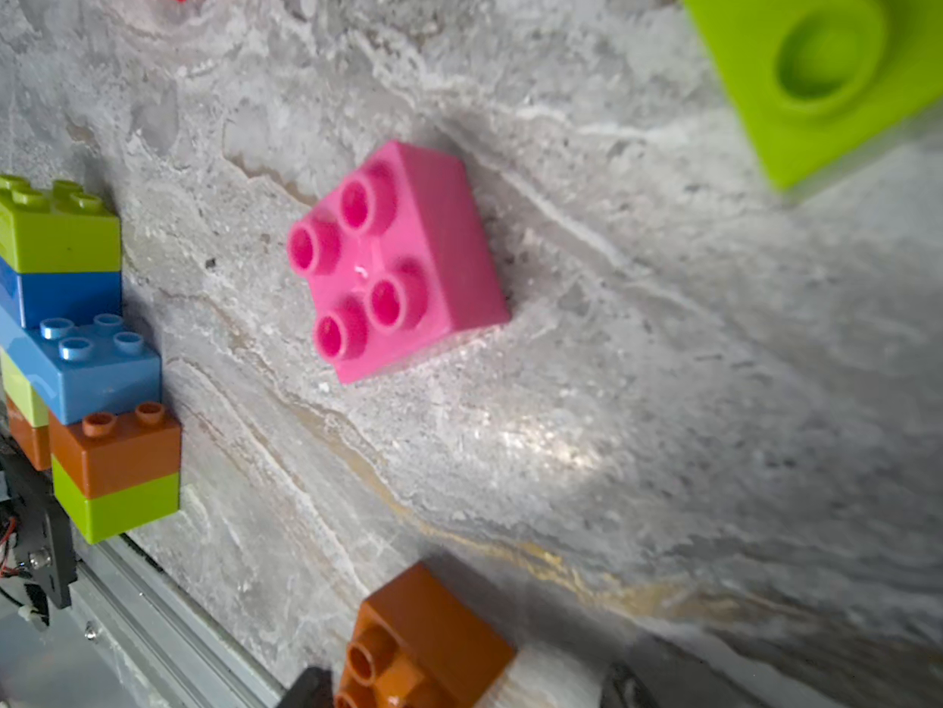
1. Cutting a taut straight cable from the camera to each object, which object, the lime brick at (841, 45) or the green brick at (54, 234), gets the longer cable? Answer in JSON.
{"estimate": "the green brick"}
2. Which way would a fan aimed from the orange brick at (427, 657) at the green brick at (54, 234) push the air, left or right as seen by the camera? Answer in JSON.
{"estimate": "left"}
3. If a cord tied at the lens exactly reached the magenta brick at (387, 247), would it be too short for the lime brick at (841, 45)? Answer in JSON.
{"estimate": "no"}
4. Reading the image from its top edge downward, does the magenta brick at (387, 247) come before the orange brick at (427, 657)? Answer in JSON.
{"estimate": "yes"}
5. Which way, left or right in the camera view, would the green brick at (54, 234) need to slide to close the horizontal gap with the magenta brick at (387, 247)? Answer in JSON.
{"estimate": "right"}
6. If we want the lime brick at (841, 45) and the orange brick at (427, 657) less likely to touch, which way should the lime brick at (841, 45) be nudged sideways in the picture, left or right? Answer in JSON.
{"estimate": "right"}
